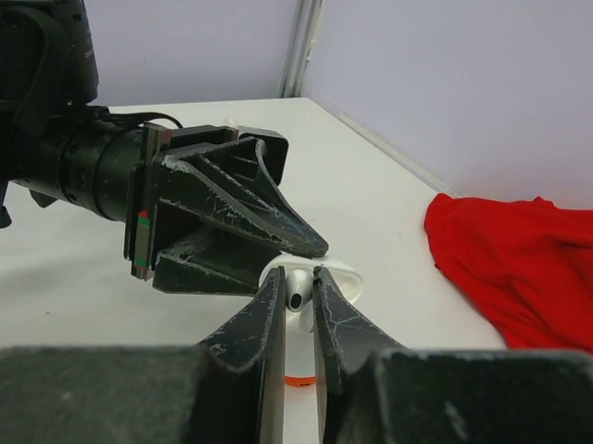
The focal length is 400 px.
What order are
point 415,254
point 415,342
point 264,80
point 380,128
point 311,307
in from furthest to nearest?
point 264,80 → point 380,128 → point 415,254 → point 415,342 → point 311,307

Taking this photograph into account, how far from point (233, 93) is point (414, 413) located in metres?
0.772

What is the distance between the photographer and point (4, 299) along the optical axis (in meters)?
0.306

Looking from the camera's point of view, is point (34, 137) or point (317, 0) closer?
point (34, 137)

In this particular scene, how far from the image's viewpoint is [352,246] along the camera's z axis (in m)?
0.453

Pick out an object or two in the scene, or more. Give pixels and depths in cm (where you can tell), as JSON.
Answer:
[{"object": "case", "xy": [340, 279]}, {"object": "white earbud", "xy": [299, 293], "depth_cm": 15.3}]

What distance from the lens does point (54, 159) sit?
0.218 meters

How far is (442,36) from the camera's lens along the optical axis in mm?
534

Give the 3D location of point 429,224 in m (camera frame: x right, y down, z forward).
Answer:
(0.172, 0.003, 0.507)

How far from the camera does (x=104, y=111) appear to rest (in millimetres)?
237

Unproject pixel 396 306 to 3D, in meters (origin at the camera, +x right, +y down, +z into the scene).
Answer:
(0.100, 0.085, 0.393)

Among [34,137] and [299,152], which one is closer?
[34,137]

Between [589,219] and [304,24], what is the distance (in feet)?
1.837

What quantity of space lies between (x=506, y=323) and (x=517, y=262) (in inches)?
2.45

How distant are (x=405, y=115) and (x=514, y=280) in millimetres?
322

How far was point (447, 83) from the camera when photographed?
0.547 meters

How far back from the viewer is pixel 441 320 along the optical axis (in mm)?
392

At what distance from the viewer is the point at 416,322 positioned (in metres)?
0.382
